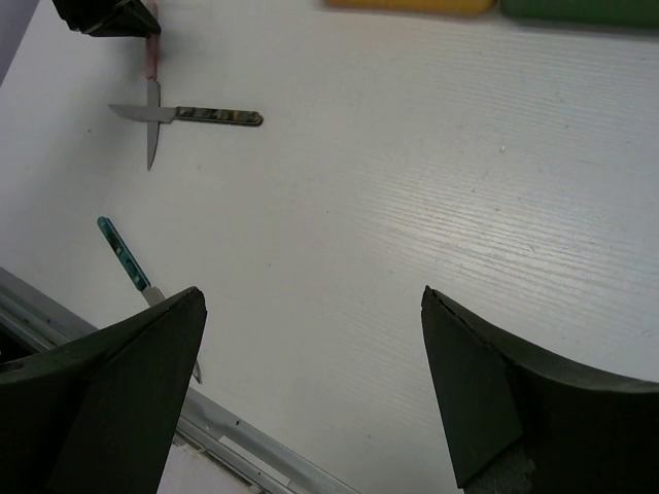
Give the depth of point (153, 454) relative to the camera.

11 cm

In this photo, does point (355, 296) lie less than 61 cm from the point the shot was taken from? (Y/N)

Y

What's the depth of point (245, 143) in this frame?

41 cm

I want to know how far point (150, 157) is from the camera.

46 cm

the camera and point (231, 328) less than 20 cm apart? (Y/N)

N

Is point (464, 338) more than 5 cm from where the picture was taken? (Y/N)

Y

